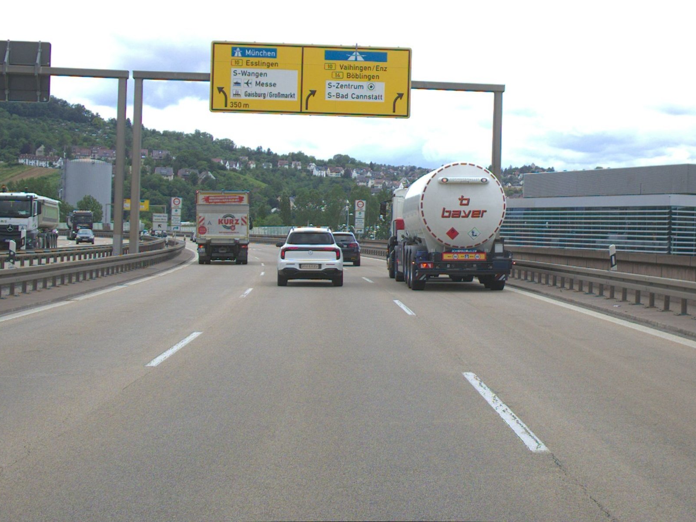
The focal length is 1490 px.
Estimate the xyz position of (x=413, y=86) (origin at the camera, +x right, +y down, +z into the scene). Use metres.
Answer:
(2.61, -6.94, 59.73)

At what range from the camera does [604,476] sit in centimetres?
950

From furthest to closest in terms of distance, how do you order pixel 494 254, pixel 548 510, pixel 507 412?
pixel 494 254, pixel 507 412, pixel 548 510

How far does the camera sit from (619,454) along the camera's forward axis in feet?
34.8

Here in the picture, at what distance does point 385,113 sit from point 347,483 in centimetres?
5100

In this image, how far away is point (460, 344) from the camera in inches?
821

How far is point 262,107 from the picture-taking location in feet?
195

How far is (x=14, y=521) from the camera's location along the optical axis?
26.1ft

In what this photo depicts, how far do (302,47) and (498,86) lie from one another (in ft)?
26.4

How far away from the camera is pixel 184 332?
74.7 ft

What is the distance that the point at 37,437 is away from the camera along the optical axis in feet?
36.7

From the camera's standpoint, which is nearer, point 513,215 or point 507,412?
point 507,412

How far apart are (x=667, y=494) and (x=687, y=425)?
3300mm

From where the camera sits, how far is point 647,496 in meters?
8.88

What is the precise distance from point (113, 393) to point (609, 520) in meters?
7.02

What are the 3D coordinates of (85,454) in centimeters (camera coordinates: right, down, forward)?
(-182, 134, 1039)

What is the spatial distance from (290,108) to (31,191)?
927 inches

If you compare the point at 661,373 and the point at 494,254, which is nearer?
the point at 661,373

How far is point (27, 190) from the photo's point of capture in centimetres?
7841

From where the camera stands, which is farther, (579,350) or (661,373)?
(579,350)

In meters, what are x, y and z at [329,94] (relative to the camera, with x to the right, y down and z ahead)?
(-0.76, -6.63, 59.62)

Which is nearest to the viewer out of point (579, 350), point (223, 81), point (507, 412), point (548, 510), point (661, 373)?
point (548, 510)

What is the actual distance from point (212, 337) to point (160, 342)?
1.11m
